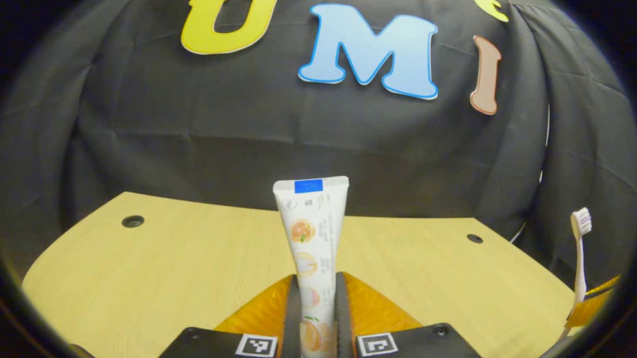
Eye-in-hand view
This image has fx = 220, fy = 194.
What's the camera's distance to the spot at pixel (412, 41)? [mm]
Around 445 millimeters

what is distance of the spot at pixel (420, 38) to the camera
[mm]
Around 441 millimeters

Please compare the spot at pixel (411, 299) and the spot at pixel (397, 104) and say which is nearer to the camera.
The spot at pixel (411, 299)

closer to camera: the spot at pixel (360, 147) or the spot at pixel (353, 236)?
The spot at pixel (353, 236)

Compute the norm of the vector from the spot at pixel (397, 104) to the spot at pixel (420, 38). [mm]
Around 247 millimeters

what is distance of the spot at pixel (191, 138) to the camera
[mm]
Around 496 millimeters

